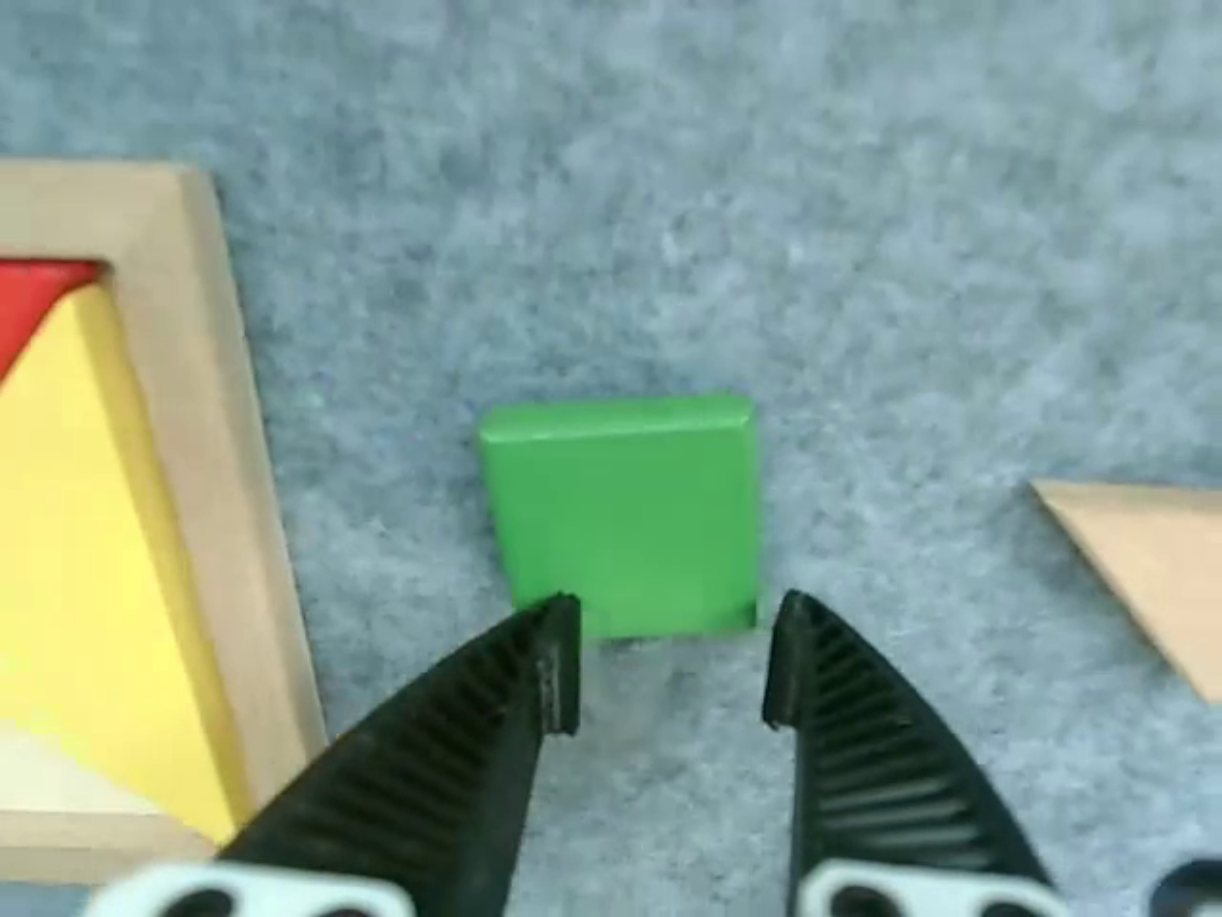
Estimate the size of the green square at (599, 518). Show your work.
Physical span ≈ 3.5 cm
Endpoints: (495, 524), (758, 511)
Span in pixels = √((758 − 495)² + (524 − 511)²) = 263 px
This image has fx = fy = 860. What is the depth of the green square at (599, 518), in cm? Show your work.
Depth = focal length × physical span / span in pixels = 860 × 3.5 / 263 = 11.4 cm
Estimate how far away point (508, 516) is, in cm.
11.5
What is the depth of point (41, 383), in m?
0.11
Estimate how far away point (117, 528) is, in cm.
11.7
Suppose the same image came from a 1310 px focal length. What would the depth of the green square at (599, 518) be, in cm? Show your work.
Depth = focal length × physical span / span in pixels = 1310 × 3.5 / 263 = 17.4 cm
